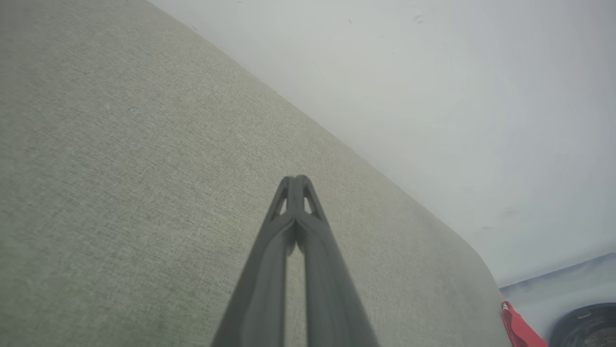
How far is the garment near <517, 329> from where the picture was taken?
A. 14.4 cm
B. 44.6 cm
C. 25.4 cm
B.
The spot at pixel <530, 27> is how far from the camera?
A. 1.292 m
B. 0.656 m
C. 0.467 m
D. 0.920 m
C.
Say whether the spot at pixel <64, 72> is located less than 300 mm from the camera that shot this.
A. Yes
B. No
A.
